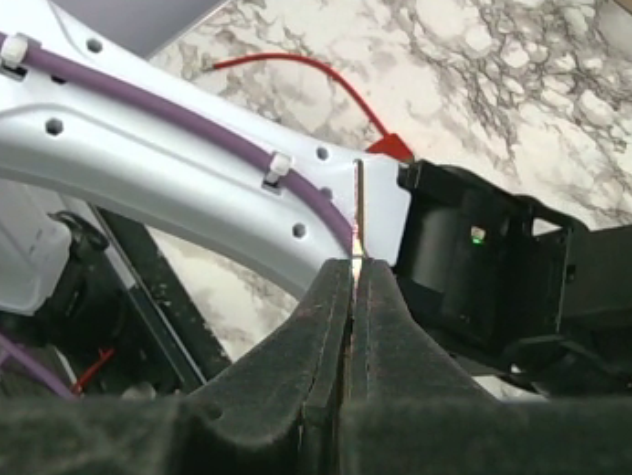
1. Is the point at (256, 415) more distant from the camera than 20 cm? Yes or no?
No.
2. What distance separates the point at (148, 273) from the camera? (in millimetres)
664 mm.
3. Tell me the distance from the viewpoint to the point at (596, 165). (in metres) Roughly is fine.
0.56 m.
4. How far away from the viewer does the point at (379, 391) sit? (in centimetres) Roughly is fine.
8 cm.
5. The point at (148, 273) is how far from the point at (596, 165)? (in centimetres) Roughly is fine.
40 cm.
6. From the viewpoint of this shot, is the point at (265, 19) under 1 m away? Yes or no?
Yes.
